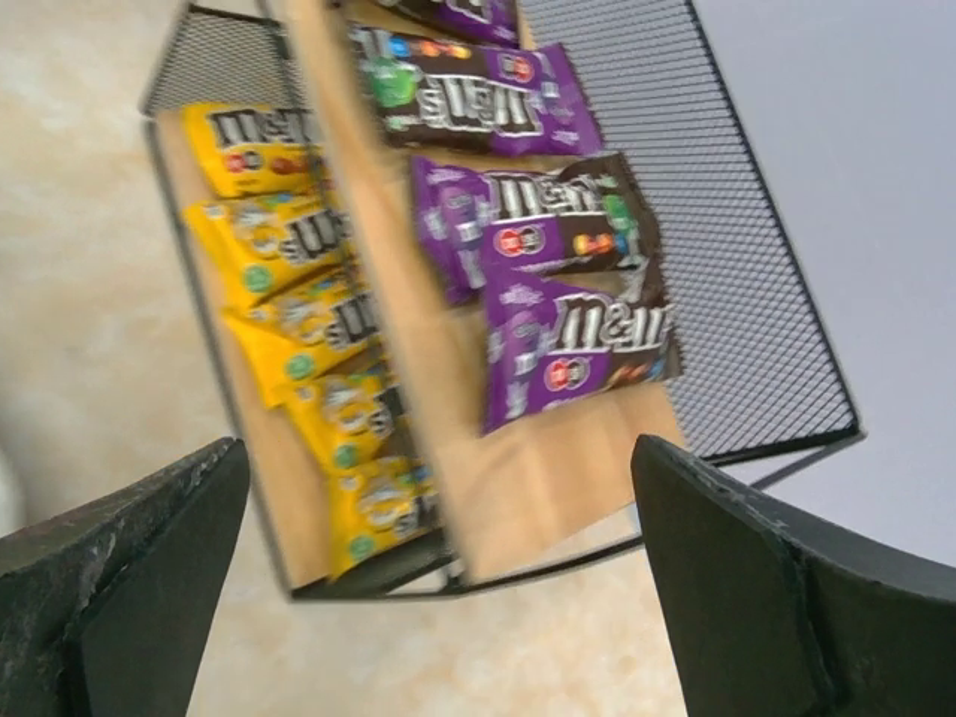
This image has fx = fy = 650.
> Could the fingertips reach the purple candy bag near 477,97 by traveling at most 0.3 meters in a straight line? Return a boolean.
True
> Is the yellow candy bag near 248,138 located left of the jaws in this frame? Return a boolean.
True
